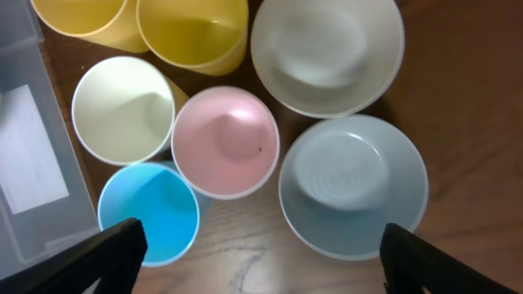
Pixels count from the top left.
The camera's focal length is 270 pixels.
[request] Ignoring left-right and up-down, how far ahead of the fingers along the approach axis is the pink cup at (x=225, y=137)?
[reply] Roughly 172 mm
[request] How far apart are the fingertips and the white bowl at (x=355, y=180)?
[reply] Roughly 186 mm
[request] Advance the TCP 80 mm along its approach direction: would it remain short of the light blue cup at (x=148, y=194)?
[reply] Yes
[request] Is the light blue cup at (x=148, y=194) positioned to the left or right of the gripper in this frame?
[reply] Left
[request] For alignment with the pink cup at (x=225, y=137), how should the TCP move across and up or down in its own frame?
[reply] Left by 34 mm; down by 31 mm
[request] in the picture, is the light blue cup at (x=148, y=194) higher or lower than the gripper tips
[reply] Higher
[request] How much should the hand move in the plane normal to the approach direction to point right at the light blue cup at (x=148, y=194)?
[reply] Left by 104 mm; down by 73 mm
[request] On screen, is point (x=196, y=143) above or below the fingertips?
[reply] Above
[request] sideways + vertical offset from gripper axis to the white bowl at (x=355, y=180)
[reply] Right by 92 mm; down by 65 mm
